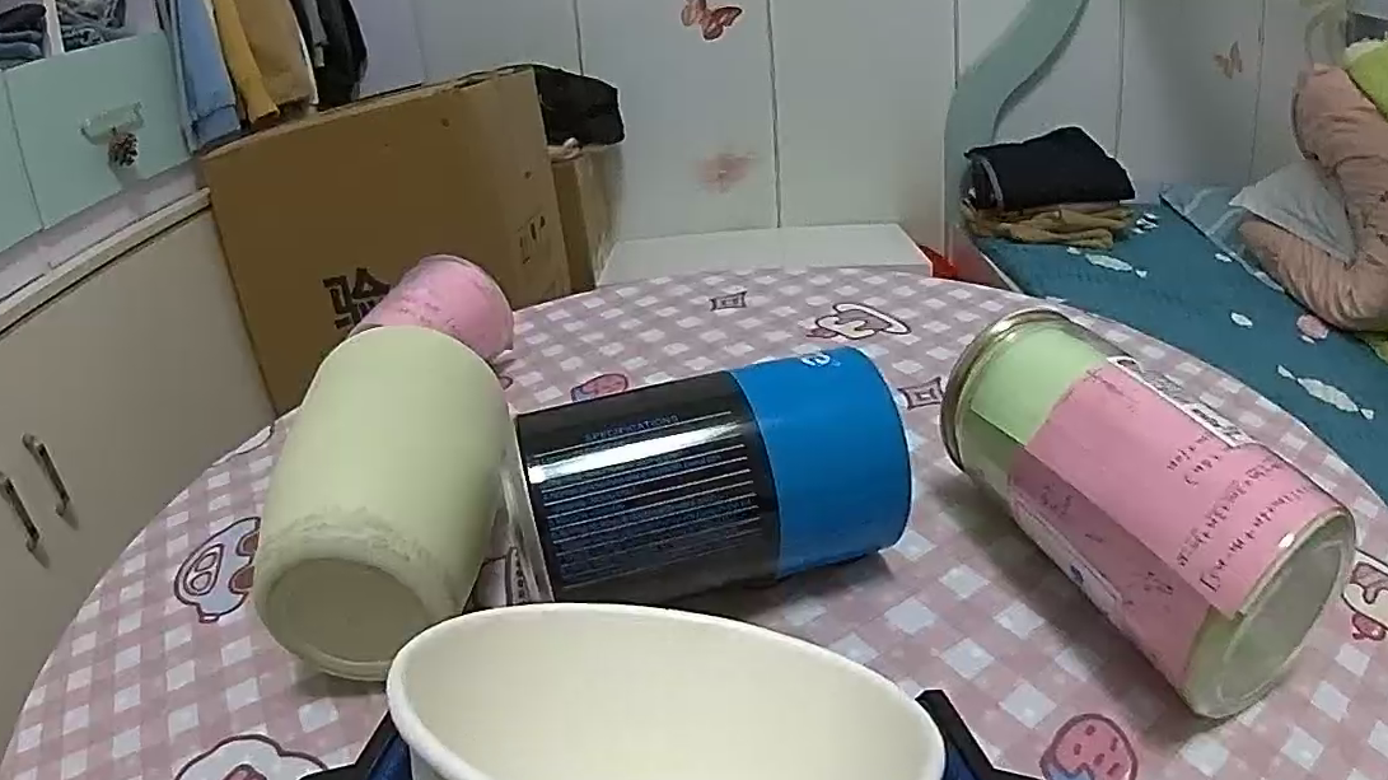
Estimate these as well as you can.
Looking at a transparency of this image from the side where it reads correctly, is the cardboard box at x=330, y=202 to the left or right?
left
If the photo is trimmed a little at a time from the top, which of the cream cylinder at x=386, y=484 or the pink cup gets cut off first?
the pink cup
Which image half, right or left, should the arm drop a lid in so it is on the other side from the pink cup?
right
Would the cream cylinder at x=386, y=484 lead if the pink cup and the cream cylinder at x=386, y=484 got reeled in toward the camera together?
yes
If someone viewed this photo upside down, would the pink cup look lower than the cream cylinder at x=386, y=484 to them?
yes
